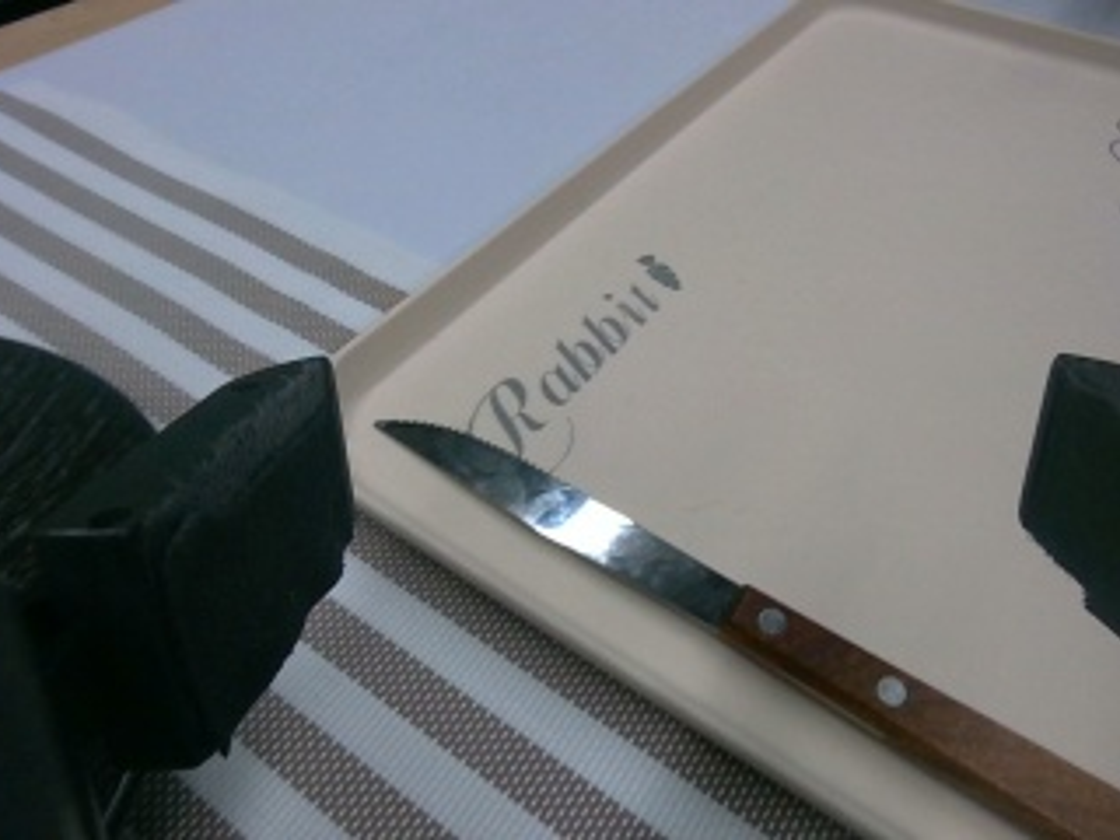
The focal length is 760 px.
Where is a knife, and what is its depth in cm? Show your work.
Position in the image: (715, 593)
Edge pixels: (765, 665), (796, 610)
Apparent span = √((796 − 765)² + (665 − 610)²) = 63 px
Actual span ≈ 1.4 cm
Distance from the camera = focal length × actual span ÷ apparent span = 760 × 1.4 ÷ 63 = 16.9 cm
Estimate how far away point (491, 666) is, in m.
0.171
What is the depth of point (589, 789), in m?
0.155
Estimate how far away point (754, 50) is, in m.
0.352
